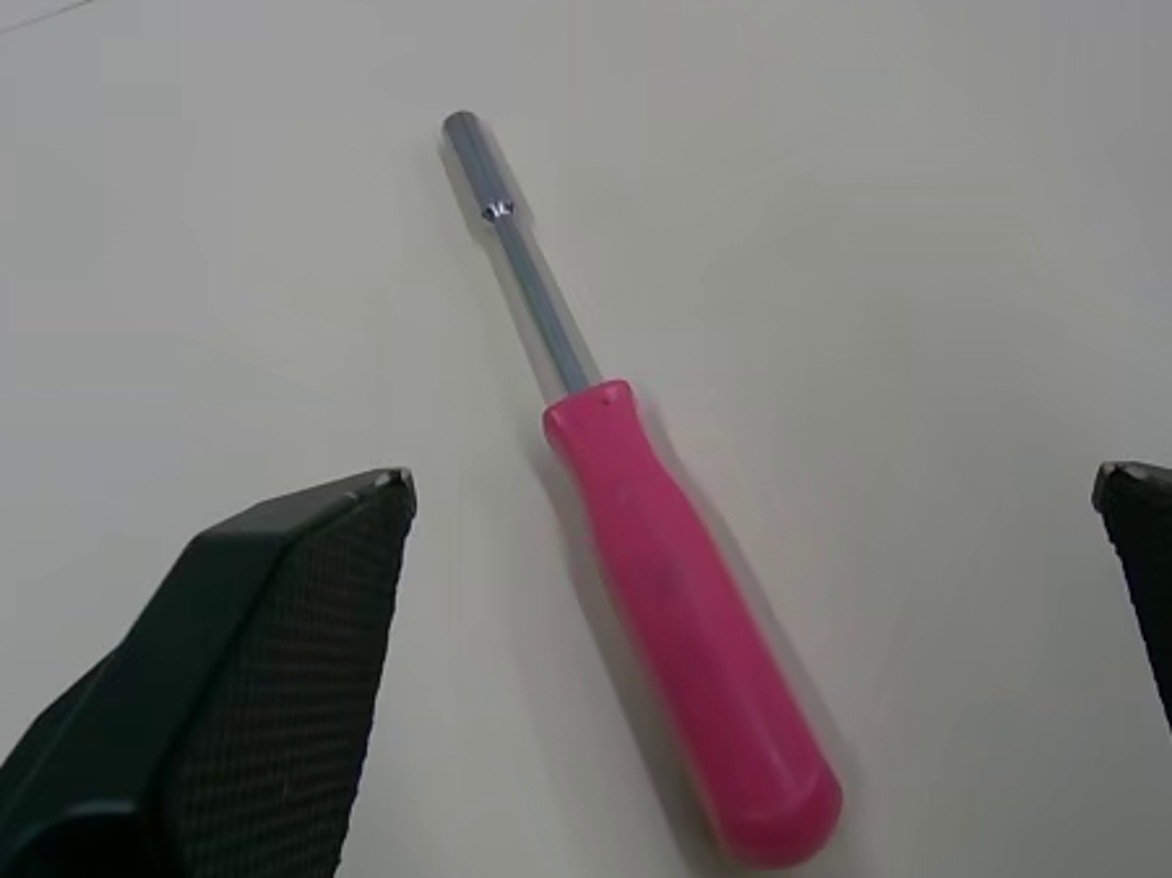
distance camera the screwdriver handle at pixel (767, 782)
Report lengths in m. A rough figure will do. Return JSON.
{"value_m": 0.15}

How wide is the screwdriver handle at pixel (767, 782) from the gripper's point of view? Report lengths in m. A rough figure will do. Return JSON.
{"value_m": 0.02}

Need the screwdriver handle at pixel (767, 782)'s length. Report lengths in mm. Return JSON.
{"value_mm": 86}

